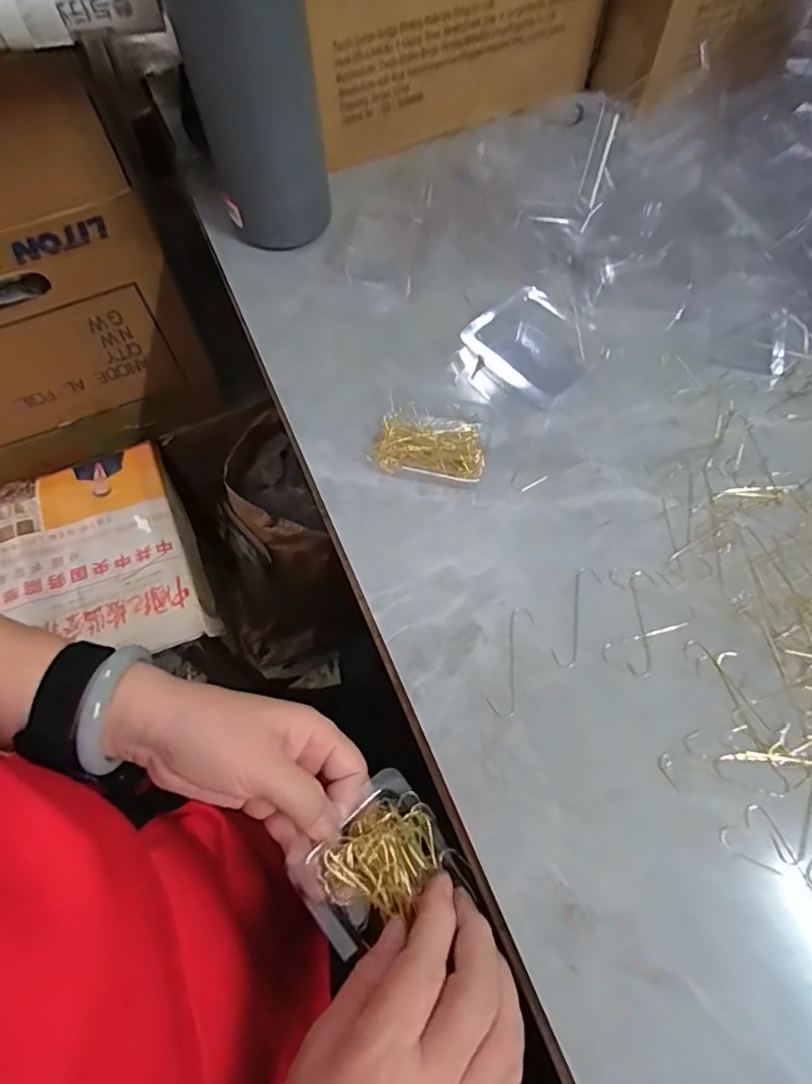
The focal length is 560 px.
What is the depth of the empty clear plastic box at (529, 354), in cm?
40.0
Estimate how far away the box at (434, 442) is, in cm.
36.9
